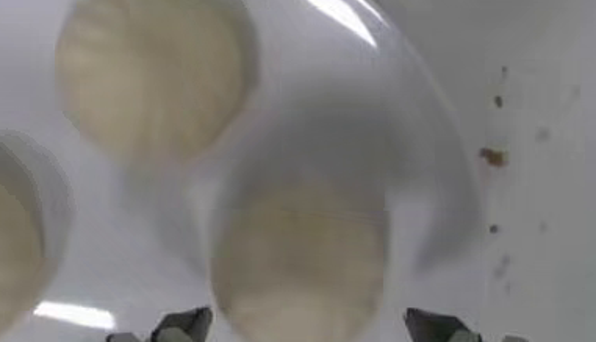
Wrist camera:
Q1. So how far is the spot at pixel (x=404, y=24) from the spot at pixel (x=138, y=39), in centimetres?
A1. 12.7 centimetres.

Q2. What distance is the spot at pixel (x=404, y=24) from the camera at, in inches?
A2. 10.1 inches.

